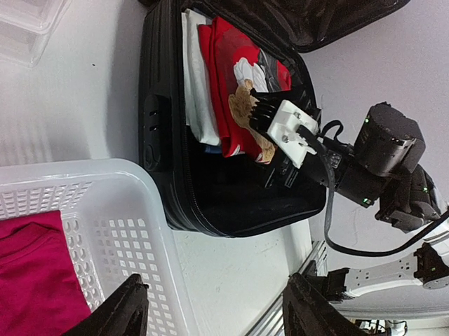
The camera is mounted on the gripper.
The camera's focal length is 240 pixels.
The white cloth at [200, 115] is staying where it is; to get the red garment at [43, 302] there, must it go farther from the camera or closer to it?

Farther

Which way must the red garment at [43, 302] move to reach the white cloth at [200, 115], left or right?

Right

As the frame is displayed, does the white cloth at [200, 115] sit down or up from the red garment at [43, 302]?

Up

